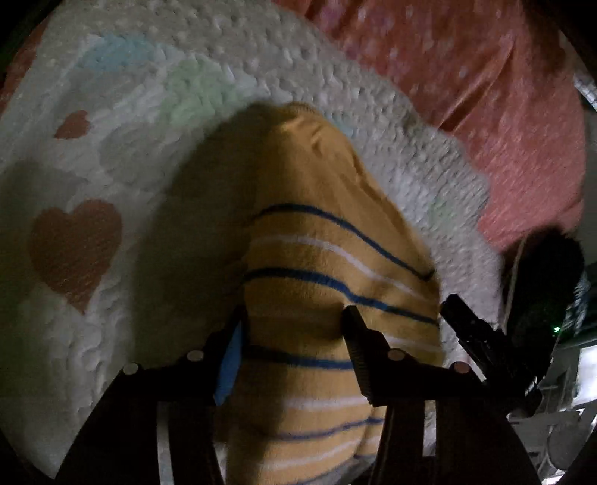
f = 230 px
### depth of pixel [458, 184]
In centimeters, please.
33.0 cm

### From where the camera stands, is pixel [326, 224] or pixel [428, 225] closer?
pixel [326, 224]

### distance from camera to pixel [416, 178] (centimeters)?
32.5 cm

### What is the distance between the camera and pixel [306, 382] (centimeters)?
10.0 cm

### In terms of distance to the camera, which is greater: pixel [331, 279] or pixel [264, 158]?
pixel [264, 158]

### What is the Euclidean distance between pixel [306, 382] and pixel [416, 178] (centimeters)?
34.6 cm

### Straight-line distance, pixel [264, 158] to pixel [331, 279] (centimeters)?
10.8 cm

